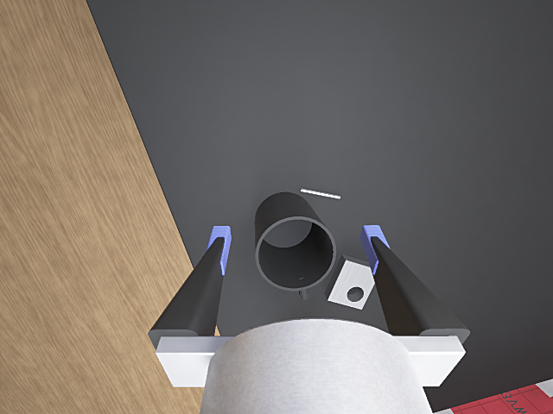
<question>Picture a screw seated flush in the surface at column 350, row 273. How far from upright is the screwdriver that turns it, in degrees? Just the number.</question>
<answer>0</answer>
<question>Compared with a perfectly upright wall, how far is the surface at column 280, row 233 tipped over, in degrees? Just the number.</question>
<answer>90</answer>
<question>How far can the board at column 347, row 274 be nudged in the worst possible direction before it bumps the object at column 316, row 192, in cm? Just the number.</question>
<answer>8.3</answer>
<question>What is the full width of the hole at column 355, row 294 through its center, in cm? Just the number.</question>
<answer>2.5</answer>
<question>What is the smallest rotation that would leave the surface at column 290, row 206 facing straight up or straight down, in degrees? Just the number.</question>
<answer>90</answer>
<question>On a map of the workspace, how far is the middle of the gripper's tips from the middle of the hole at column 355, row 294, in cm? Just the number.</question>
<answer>21.0</answer>
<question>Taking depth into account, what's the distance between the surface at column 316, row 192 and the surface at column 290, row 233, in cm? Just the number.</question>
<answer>6.5</answer>
